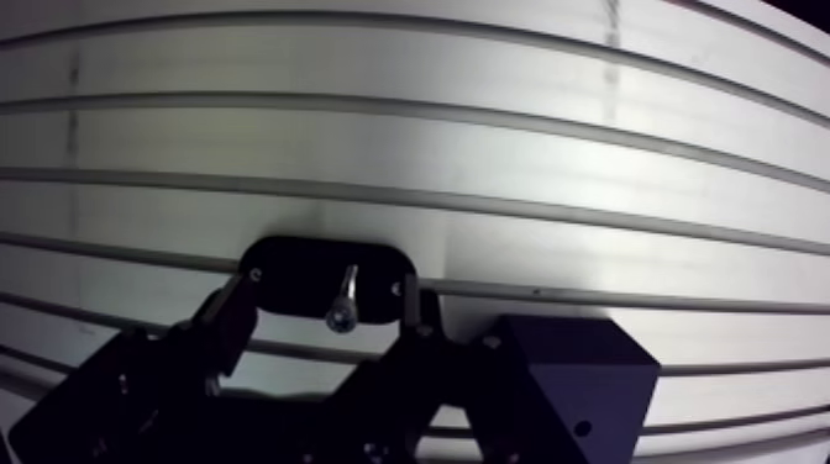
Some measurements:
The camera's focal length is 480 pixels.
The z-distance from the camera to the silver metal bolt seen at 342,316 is 0.224 m.
